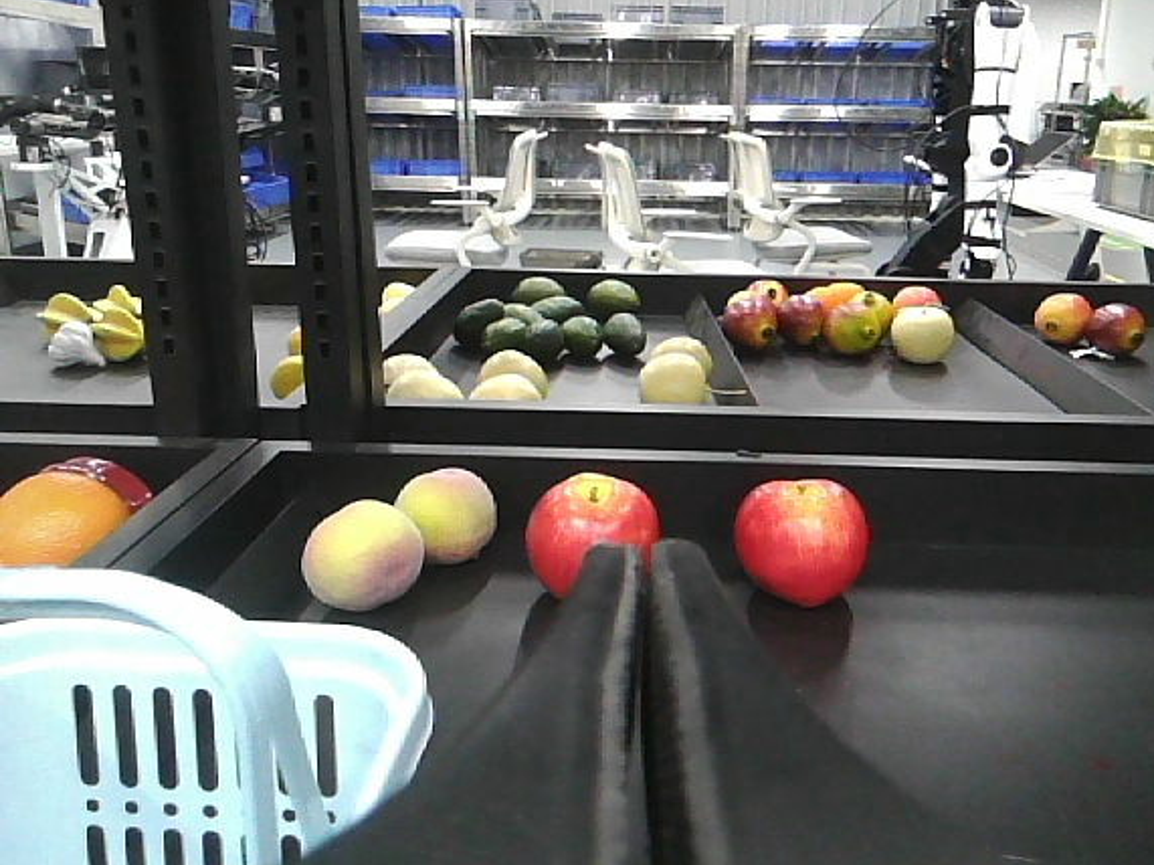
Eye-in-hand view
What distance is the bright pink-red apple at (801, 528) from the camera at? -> 0.702 meters.
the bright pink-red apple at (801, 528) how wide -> 0.094 meters.
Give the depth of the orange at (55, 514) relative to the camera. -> 0.689 meters.
